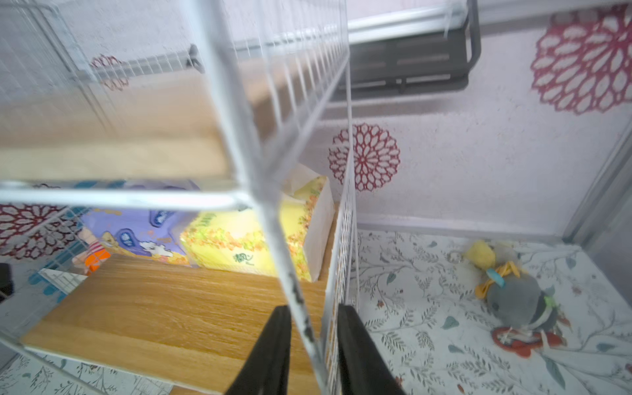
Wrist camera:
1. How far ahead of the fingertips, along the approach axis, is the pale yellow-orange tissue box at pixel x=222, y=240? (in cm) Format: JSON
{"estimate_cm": 9.2}
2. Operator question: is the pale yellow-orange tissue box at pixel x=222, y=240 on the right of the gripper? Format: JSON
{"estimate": false}
